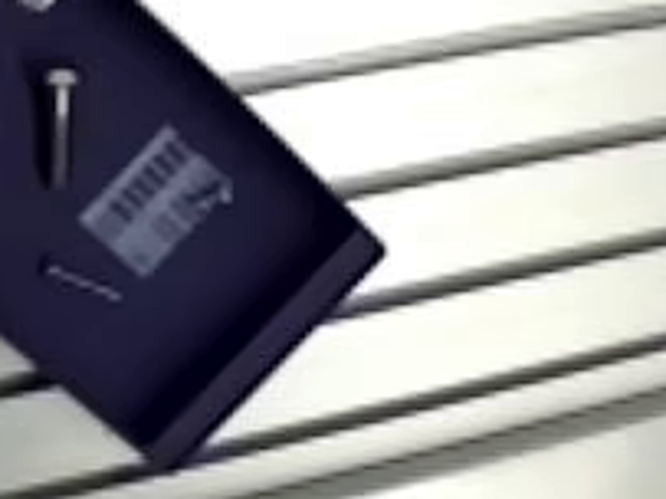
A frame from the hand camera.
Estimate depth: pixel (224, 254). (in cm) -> The depth is 49.6cm.
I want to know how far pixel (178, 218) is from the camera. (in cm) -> About 48.7cm.
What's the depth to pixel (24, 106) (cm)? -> Depth: 46.0cm.
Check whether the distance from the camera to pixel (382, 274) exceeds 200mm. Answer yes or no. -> Yes
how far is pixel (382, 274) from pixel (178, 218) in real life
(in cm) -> Roughly 9.2cm.
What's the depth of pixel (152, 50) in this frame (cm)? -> Estimated at 47.0cm.
